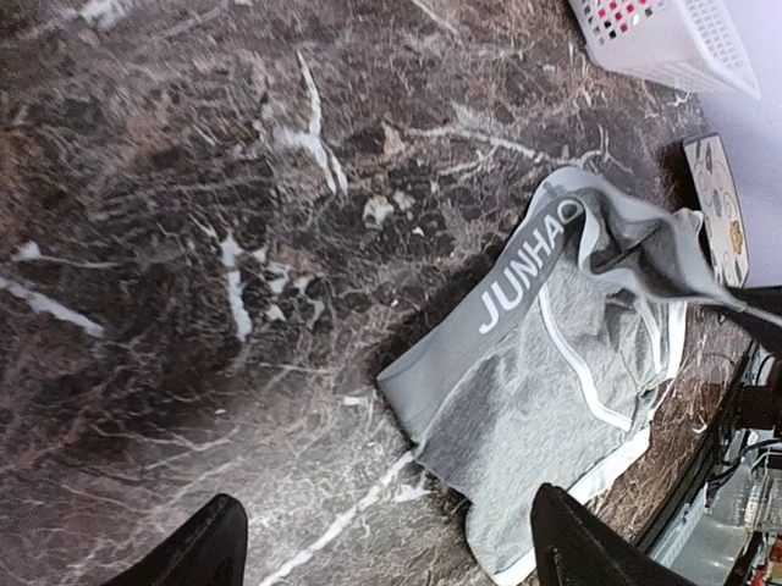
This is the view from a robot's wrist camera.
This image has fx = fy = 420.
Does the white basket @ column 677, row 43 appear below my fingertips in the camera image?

No.

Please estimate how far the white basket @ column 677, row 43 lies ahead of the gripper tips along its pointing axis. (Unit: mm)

Approximately 198 millimeters.

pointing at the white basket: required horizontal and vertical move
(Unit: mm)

205 millimeters to the right and 165 millimeters up, then it's aligned.

